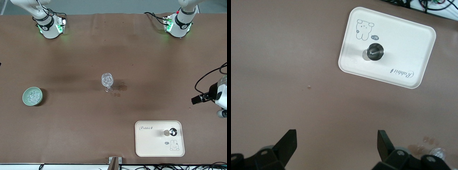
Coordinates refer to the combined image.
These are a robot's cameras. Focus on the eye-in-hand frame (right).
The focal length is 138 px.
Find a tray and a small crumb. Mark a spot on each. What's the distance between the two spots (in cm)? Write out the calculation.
Tray: pixel (353, 60), depth ≈ 48.8 cm
Small crumb: pixel (308, 87), depth ≈ 50.0 cm
Difference across the image ≈ 18.9 cm
Depth difference = 50.0 - 48.8 = 1.2 cm
Total distance = √(difference across the image² + depth difference²) = √(18.9² + 1.2²) = 18.9 cm
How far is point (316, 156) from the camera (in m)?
0.544
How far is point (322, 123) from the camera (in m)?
0.523
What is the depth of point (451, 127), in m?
0.541
